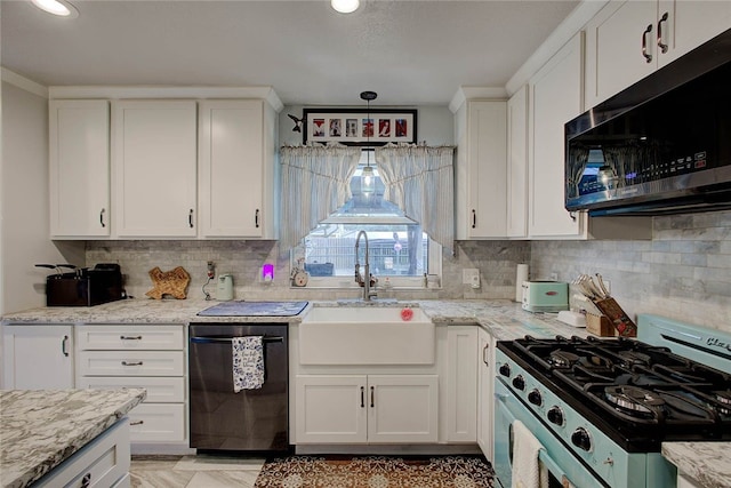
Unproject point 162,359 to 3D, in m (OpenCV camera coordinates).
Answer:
(-1.24, 0.71, 2.19)

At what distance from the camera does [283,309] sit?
2.39m

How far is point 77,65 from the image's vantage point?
2.20m

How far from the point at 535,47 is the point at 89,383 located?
10.8 feet

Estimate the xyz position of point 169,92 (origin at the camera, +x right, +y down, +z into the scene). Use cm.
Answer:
(-136, -105, 248)

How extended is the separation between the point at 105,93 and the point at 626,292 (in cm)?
345

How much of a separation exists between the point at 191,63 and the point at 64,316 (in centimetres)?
173

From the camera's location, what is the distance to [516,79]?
2301 mm

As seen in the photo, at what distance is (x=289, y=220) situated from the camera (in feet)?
9.12

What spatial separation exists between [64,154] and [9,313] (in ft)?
3.60

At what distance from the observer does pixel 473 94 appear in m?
2.50

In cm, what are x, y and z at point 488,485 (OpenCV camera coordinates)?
(69, 135, 201)

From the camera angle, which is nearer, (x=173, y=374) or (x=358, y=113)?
(x=173, y=374)

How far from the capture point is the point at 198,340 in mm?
2182

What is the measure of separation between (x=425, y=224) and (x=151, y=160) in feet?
6.64

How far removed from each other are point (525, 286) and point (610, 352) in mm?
893

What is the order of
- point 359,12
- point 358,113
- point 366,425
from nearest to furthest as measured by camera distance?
point 359,12 → point 366,425 → point 358,113

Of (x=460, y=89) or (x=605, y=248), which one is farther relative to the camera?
(x=460, y=89)

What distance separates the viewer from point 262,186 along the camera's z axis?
8.23 feet

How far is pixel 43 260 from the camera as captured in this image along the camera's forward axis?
2.50 metres

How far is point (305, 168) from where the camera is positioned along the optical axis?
2777mm

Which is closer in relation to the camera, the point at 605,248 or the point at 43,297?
the point at 605,248

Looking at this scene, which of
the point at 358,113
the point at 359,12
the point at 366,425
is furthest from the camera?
the point at 358,113
